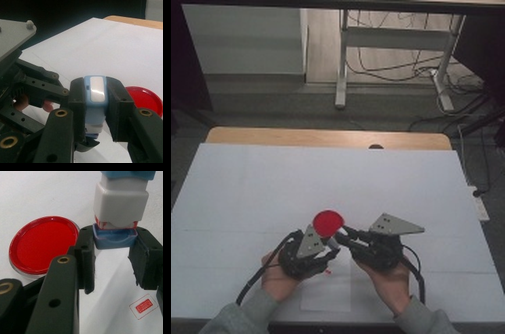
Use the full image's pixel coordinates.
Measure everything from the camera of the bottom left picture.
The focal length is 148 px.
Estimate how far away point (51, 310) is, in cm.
4.9
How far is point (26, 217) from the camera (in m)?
0.205
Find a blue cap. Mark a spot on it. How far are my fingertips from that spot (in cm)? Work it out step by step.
Where the fingertips would meet: pixel (109, 246), depth ≈ 10.8 cm
Blue cap: pixel (115, 240), depth ≈ 9.5 cm
Ahead = object depth − fingertip depth = 9.5 − 10.8 = -1.3 cm
Right of the fingertips ≈ 0.3 cm
Down from the fingertips ≈ -0.3 cm
Total distance = √(ahead² + right² + down²) = √((-1.3)² + 0.3² + (-0.3)²) = 1.4 cm
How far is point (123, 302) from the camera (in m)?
0.132
